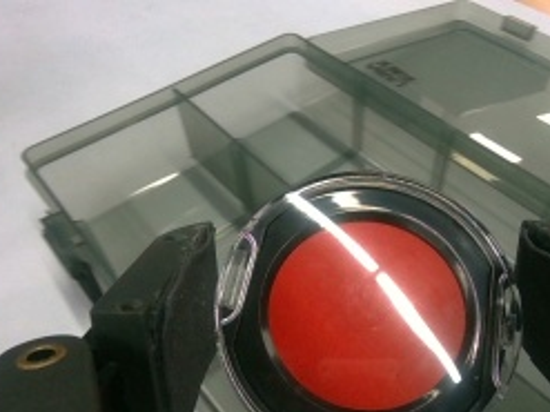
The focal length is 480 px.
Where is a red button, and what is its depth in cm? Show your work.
Pixel: (366, 312)
Edges: (268, 315), (464, 315)
Apparent span = 464 - 268 = 196 px
Real span ≈ 3.7 cm
Distance from the camera = focal length × real span / apparent span = 480 × 3.7 / 196 = 9.1 cm
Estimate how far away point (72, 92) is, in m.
0.274
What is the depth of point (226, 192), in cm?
22.0
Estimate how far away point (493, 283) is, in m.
0.091
